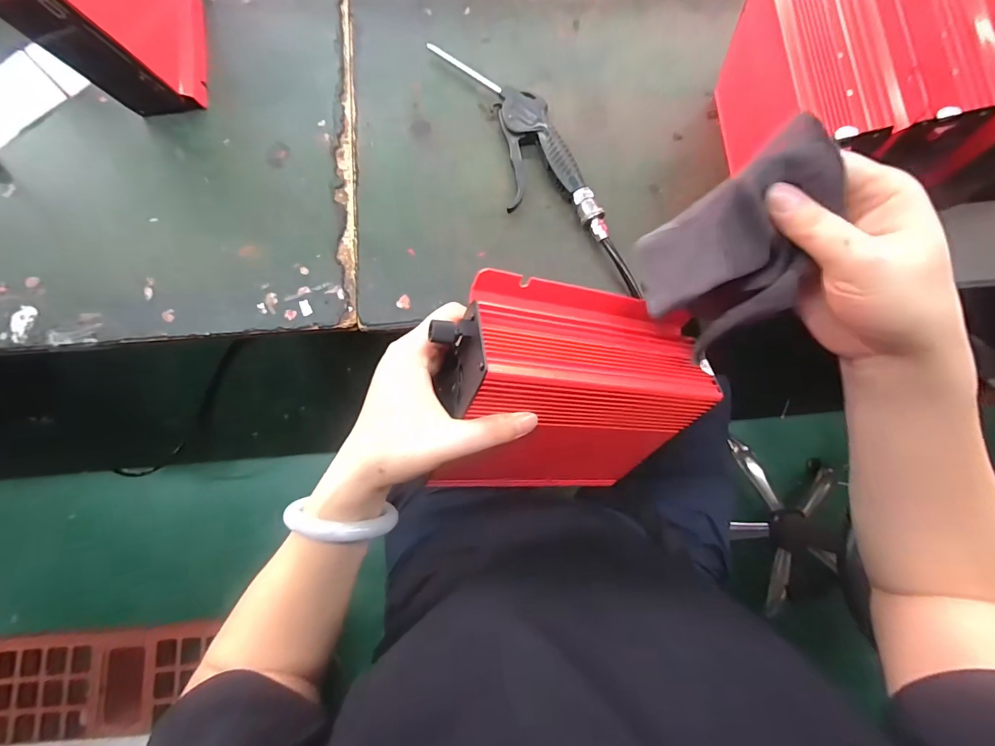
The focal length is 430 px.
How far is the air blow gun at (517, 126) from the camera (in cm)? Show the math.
Edges: (428, 43), (608, 237)
Real size ≈ 27.8 cm
Size in pixels = sqrt((608 - 428)^2 + (237 - 43)^2) = 265 px
Depth = focal length * real size / size in pixels = 430 * 27.8 / 265 = 45.1 cm
